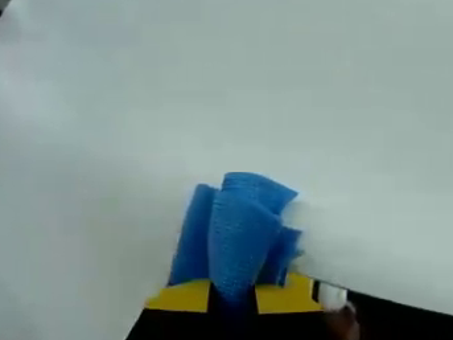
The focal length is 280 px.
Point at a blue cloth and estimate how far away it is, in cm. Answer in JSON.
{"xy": [235, 244], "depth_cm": 10.0}
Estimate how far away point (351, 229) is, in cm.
12.7
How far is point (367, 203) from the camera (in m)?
0.13
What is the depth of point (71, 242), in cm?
17.4
